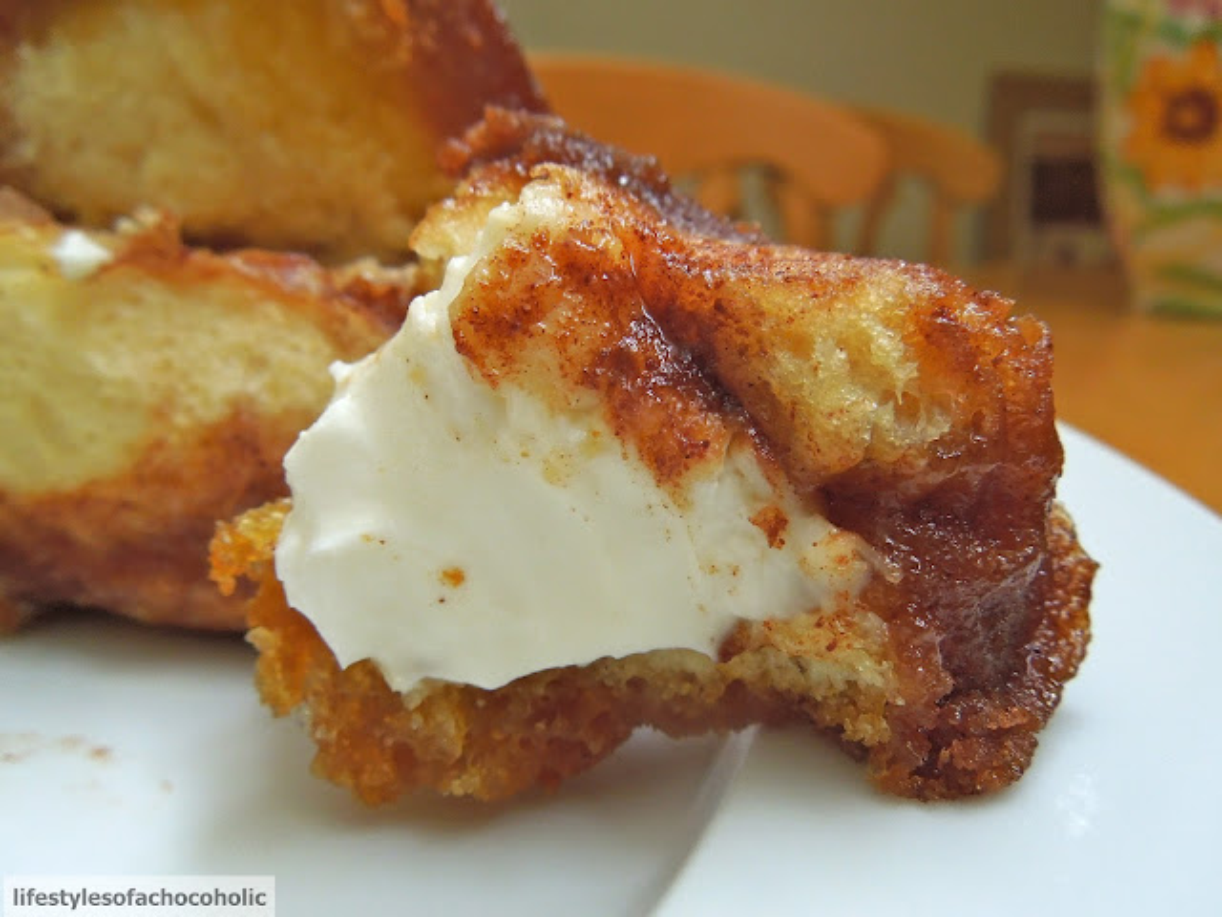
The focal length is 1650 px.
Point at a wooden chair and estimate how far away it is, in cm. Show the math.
Pixel: (722, 134)
Opposite edges: (531, 65), (879, 188)
Apparent size = √((879 − 531)² + (188 − 65)²) = 369 px
Actual size ≈ 36.0 cm
Distance from the camera = focal length × actual size ÷ apparent size = 1650 × 36.0 ÷ 369 = 161.0 cm
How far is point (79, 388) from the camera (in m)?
0.713
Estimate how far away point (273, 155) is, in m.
0.757
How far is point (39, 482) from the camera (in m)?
0.719
